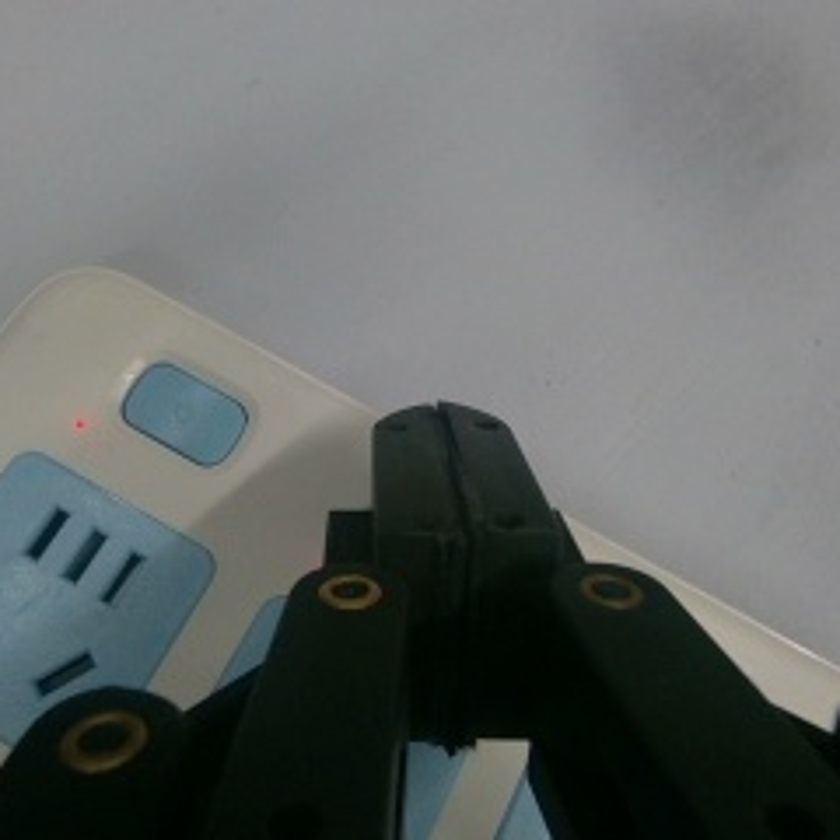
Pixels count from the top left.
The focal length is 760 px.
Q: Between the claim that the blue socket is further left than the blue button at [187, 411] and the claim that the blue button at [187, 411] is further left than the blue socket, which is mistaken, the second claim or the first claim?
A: The second claim.
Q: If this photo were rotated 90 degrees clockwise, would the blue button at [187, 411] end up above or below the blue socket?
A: Below.
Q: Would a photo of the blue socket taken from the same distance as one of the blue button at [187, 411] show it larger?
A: Yes.
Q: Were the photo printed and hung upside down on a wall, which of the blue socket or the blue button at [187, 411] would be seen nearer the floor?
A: The blue button.
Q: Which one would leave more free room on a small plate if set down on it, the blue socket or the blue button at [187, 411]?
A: The blue button.
